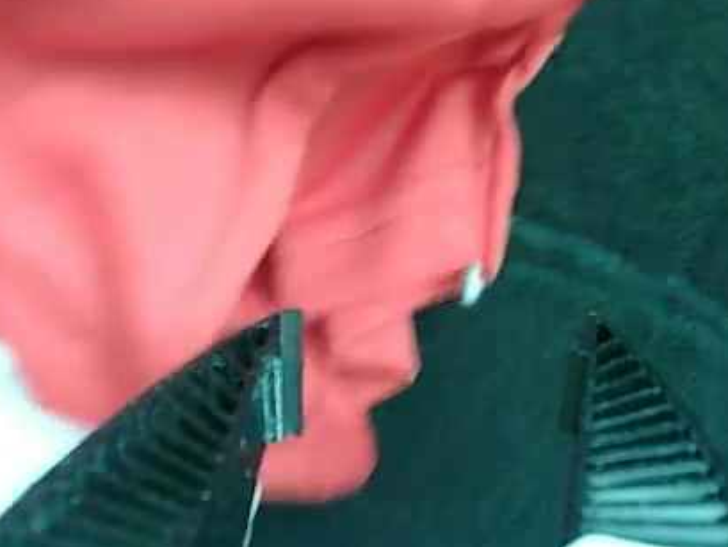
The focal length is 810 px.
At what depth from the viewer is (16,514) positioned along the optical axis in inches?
3.30

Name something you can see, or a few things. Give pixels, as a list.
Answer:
- red shirt (205, 75)

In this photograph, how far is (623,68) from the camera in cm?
13.6

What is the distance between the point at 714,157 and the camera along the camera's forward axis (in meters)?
0.139

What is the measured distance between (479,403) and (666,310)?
0.037m

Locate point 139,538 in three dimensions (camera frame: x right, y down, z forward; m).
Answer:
(-0.022, 0.026, 0.084)

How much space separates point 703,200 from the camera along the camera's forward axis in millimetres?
140

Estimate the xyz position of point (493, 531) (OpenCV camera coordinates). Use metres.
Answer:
(0.024, 0.048, 0.157)

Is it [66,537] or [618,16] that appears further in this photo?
[618,16]

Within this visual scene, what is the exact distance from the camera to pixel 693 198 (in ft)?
0.461

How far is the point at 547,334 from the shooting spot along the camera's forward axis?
0.483 ft

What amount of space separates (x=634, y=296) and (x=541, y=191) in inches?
0.99

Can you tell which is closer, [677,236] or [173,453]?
[173,453]

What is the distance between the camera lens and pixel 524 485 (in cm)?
15.5

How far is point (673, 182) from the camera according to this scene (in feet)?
0.459

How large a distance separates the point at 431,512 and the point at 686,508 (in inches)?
2.91
